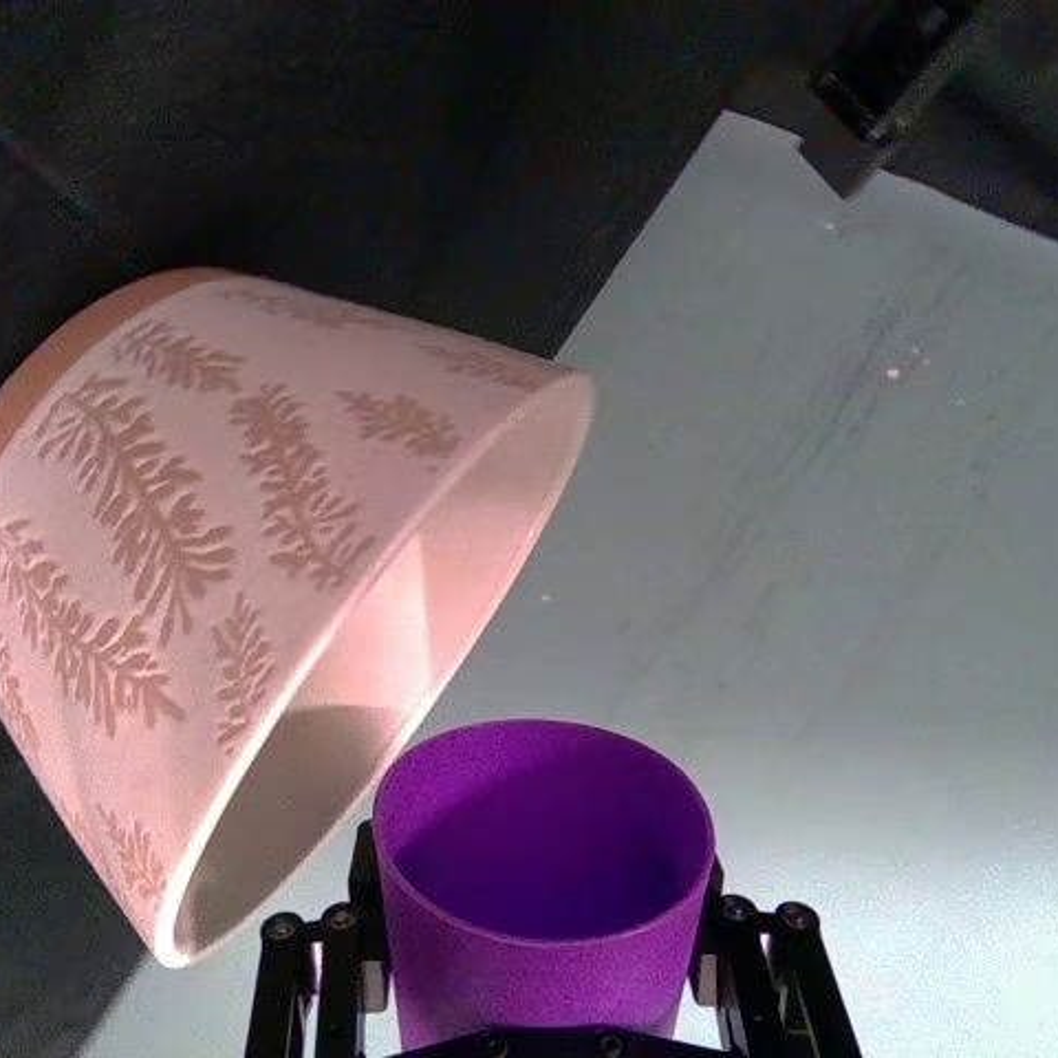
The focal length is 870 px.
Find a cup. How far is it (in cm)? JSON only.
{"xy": [243, 512], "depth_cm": 12.5}
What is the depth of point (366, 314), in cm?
16.3
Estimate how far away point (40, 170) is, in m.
0.13
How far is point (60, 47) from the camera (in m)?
0.12
